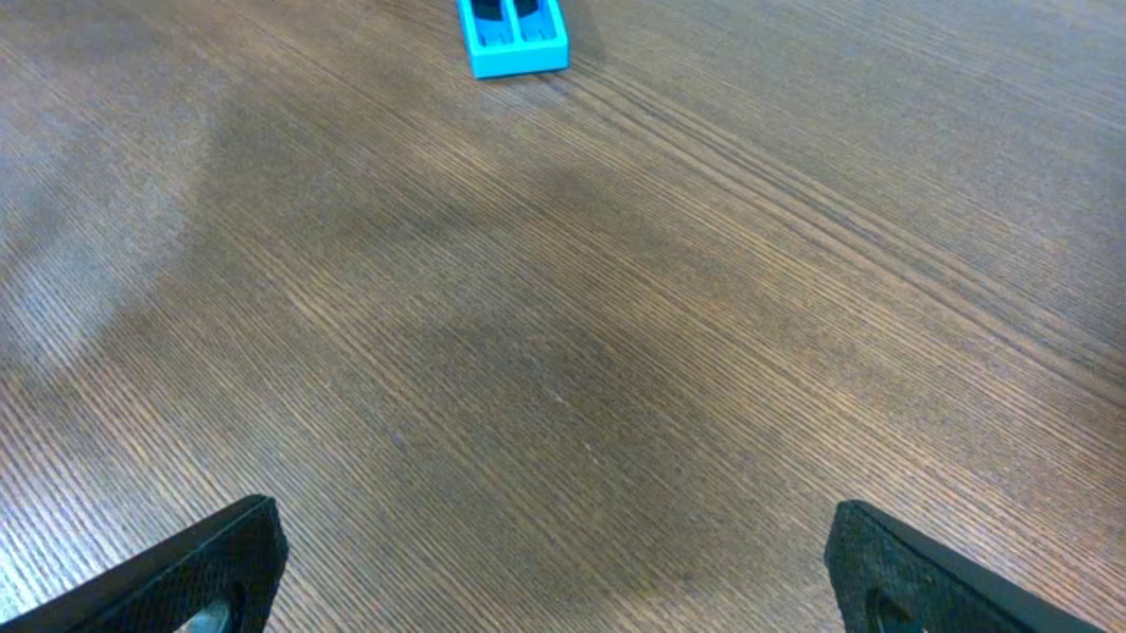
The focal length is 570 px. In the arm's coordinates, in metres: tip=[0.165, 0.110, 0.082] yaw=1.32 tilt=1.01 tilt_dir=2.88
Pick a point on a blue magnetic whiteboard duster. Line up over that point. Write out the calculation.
Blue magnetic whiteboard duster: pixel (514, 29)
Where the gripper would land: (551, 599)
Gap right in the image ≈ -0.024 m
Gap up in the image ≈ 0.276 m
Image right, in the arm's axes = (cos(yaw), sin(yaw)) = (cos(1.32), sin(1.32)) = (0.248, 0.969)
Image up, in the arm's axes = (-sin(yaw), cos(yaw)) = (-0.969, 0.248)
Move = gap right · image right + gap up · image up = -0.024 · (0.248, 0.969) + 0.276 · (-0.969, 0.248) = (-0.273, 0.045) m
Goal = tip + move = (0.165, 0.110) + (-0.273, 0.045) = (-0.108, 0.155) m
Distance to move = √((-0.273)² + 0.045²) = 0.277 m
Lined up already (within 0.02 m)? 0.277 ≥ 0.02, so no
